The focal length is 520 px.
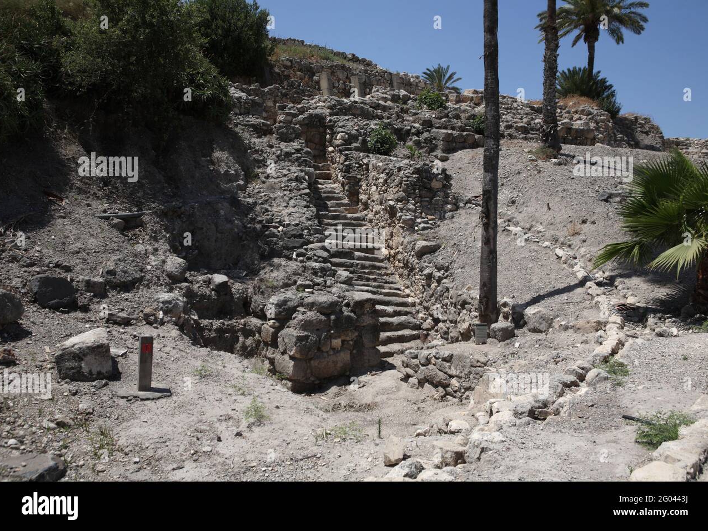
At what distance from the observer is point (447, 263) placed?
460 inches

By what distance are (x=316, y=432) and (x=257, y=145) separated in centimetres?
960

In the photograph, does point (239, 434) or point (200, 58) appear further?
point (200, 58)

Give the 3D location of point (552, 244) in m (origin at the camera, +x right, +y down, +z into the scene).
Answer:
(4.27, -0.45, 11.15)

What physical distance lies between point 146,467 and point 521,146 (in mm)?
15489

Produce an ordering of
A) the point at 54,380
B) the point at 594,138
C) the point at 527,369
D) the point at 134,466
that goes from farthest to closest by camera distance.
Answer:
the point at 594,138
the point at 527,369
the point at 54,380
the point at 134,466

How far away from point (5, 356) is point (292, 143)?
9.87 metres

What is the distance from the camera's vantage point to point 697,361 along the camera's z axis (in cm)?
642

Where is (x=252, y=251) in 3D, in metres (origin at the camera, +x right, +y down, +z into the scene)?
(-2.19, -0.29, 11.18)

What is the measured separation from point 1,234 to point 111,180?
2.74 m

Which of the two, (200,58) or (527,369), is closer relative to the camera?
(527,369)

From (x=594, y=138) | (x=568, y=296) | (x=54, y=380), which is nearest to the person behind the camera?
(x=54, y=380)

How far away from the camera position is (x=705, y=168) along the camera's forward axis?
7855 mm

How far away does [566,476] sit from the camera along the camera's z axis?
413 cm

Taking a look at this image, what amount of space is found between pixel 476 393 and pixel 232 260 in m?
5.88

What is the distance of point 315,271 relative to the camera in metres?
11.0

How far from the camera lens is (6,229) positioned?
874 cm

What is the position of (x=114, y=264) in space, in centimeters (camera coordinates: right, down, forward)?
(-413, -1, 895)

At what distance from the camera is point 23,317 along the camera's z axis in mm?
7206

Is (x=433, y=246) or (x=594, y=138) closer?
(x=433, y=246)

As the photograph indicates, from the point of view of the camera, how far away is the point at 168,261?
31.7 feet

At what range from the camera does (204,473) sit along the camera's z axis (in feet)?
16.8

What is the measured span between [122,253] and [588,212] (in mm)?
9713
